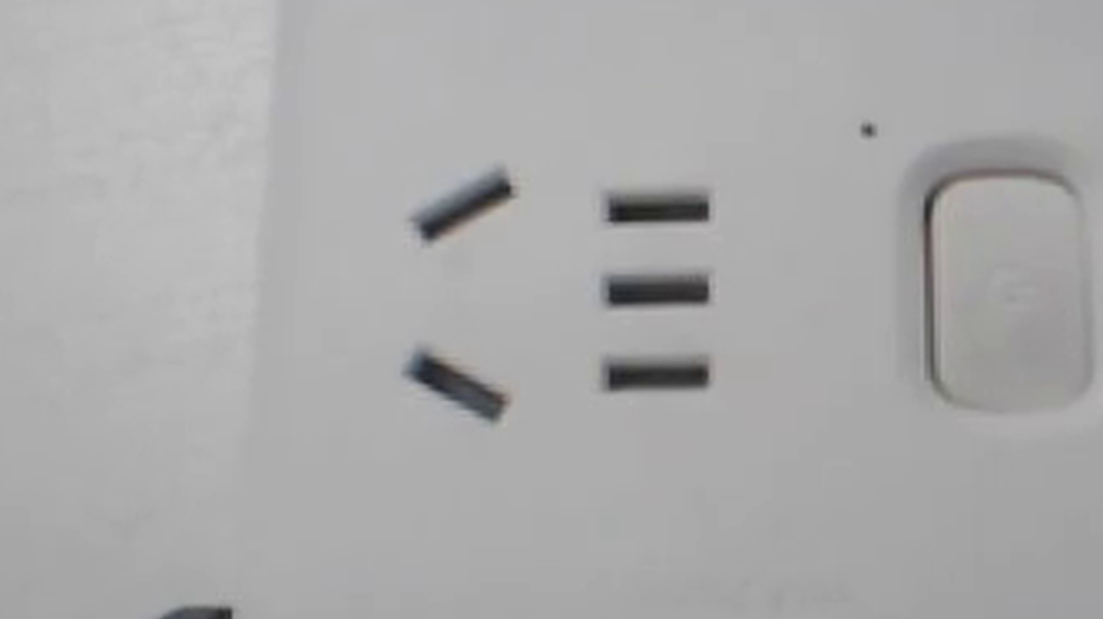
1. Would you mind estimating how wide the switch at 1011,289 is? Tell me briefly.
In reality, the switch at 1011,289 is 0.011 m wide.
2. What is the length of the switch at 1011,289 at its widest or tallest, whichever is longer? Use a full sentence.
Judging from the image, the switch at 1011,289 is about 0.017 m long.
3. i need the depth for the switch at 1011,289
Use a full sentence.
The switch at 1011,289 appears at a camera distance of 0.109 m.
